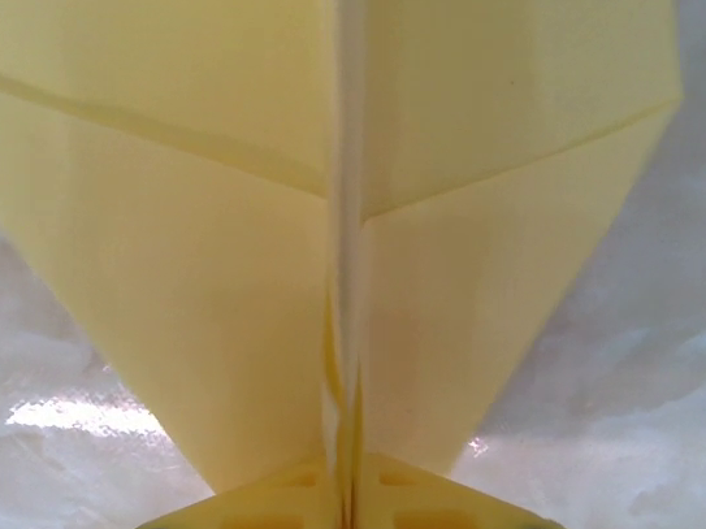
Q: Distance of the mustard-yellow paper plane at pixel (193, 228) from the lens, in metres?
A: 0.09
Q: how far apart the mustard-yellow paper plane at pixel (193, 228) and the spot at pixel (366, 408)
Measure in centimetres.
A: 5
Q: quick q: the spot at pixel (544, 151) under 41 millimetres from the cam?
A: Nope.
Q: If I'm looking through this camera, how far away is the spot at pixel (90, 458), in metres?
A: 0.10
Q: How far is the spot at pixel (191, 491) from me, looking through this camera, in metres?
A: 0.10
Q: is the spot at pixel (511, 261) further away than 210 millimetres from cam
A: Nope.
